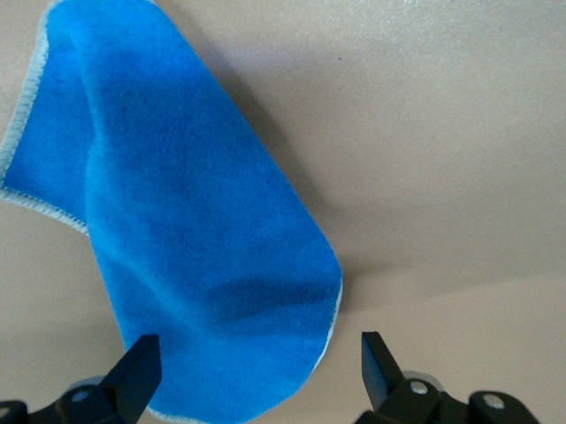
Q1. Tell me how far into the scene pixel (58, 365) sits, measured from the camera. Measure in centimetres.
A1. 23.2 centimetres or so.

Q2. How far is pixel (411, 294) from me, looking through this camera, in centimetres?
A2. Pixel (411, 294) sits about 18.5 centimetres away.

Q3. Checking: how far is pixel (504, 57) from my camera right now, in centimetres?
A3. 13.3 centimetres.

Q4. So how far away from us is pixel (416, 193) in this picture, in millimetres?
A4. About 160 millimetres.

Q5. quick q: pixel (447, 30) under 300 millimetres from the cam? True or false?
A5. true

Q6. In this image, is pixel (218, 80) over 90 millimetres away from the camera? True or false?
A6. true

